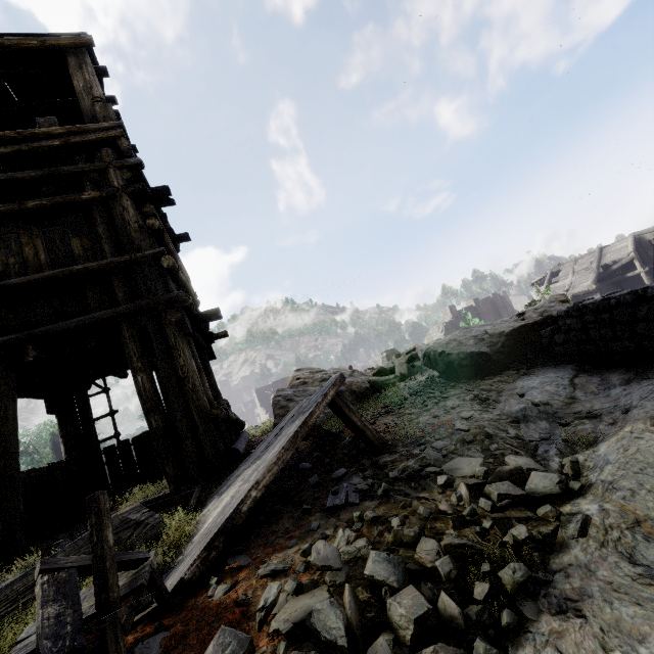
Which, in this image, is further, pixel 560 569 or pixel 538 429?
pixel 538 429

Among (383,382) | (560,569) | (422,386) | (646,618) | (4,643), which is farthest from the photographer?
(383,382)

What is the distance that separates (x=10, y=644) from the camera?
1702 millimetres

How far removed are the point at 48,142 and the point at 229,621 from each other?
24.9 feet

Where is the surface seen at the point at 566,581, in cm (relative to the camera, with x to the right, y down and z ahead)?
(102, 109, 139)

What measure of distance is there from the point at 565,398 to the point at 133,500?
21.3 ft

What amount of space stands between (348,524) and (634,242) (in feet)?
123

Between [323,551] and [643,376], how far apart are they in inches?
140

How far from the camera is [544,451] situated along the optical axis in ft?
8.91

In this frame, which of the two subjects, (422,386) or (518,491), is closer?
(518,491)

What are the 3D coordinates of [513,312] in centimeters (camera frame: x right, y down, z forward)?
(2757, -219, 4834)

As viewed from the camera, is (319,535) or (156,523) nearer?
(319,535)

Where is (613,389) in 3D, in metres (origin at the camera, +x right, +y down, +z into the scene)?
(2.87, 0.63, 3.27)

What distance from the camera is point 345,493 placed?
2.59 m

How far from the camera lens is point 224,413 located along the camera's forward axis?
17.2 feet

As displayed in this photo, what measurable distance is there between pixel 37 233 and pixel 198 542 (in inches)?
230

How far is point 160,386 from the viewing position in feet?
16.7

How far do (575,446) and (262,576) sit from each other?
8.35 feet

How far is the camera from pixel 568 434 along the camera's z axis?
9.39 feet

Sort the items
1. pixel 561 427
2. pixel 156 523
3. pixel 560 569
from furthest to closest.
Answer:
1. pixel 561 427
2. pixel 156 523
3. pixel 560 569

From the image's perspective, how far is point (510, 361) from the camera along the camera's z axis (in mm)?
5461

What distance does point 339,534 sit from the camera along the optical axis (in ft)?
6.52

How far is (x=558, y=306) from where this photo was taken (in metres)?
6.26
